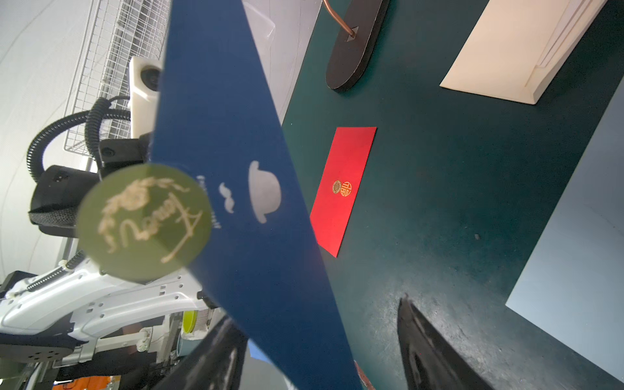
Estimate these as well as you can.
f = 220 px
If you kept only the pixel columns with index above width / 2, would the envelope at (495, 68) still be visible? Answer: yes
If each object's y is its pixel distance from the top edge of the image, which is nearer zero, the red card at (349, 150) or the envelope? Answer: the envelope
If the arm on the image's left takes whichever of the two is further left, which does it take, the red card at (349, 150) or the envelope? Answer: the red card
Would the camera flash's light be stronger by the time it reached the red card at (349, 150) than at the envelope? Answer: no
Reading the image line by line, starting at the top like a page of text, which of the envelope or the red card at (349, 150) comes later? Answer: the red card
